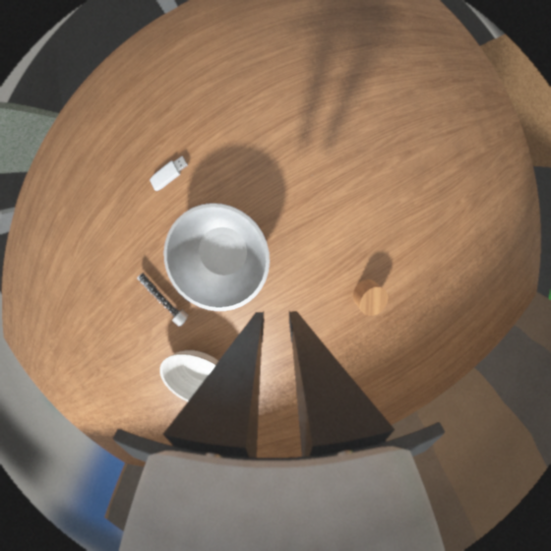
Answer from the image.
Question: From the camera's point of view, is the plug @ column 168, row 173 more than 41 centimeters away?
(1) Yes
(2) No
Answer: 2

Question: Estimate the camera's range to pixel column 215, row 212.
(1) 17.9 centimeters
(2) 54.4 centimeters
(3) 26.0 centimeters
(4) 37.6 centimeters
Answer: 1

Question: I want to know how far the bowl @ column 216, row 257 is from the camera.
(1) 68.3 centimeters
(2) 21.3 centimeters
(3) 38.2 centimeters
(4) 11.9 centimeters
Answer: 2

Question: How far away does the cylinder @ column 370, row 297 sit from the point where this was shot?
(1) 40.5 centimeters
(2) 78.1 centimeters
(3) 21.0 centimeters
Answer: 3

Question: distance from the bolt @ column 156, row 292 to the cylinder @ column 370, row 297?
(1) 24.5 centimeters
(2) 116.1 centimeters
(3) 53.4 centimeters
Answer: 1

